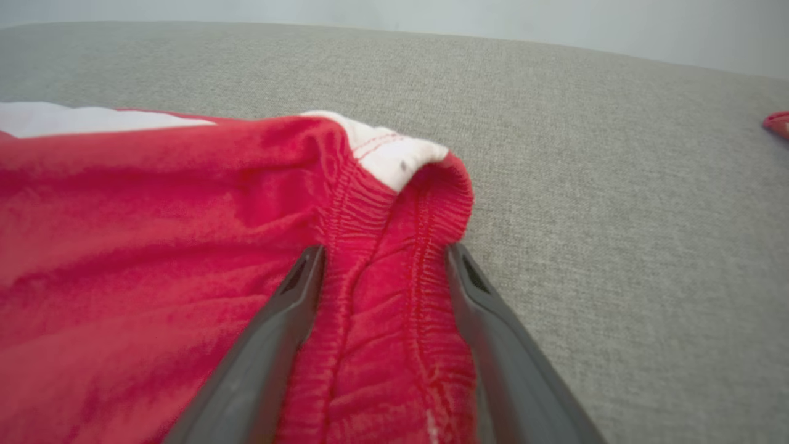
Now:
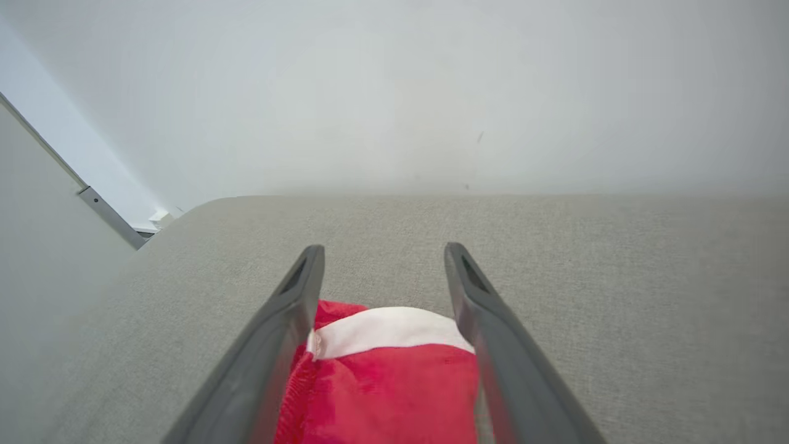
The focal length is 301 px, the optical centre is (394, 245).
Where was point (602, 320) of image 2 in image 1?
[537, 139]
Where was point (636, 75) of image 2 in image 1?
out of view
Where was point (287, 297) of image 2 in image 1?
on the gripper
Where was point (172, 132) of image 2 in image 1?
out of view
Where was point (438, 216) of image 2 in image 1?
[327, 29]
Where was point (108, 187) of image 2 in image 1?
out of view
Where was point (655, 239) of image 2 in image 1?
[609, 63]
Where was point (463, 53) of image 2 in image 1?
out of view
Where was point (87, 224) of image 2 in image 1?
out of view
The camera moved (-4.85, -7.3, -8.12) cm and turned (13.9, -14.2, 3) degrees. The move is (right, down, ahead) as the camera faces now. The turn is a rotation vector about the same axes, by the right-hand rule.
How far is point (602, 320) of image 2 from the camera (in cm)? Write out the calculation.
Same point in image 1: (537, 139)
Lens distortion: small
Without the rotation = (537, 139) rotated by (-13.9, 14.2, -3) degrees = (625, 196)
Disparity in y = 196 - 320 = -124 px
Pixels from centre = 196 - 245 = -49 px
Depth = (focal length * move down - pixels from centre * move ahead) / disparity = (301 * (-7.3) - (-49) * (-8.12)) / (-124) = (-2197.3 - 397.88) / (-124) = -2595.18 / (-124) = 20.9 cm
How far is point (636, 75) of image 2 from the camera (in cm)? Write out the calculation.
Same point in image 1: out of view, so can't triangulate
Estimated depth: about 35.1 cm
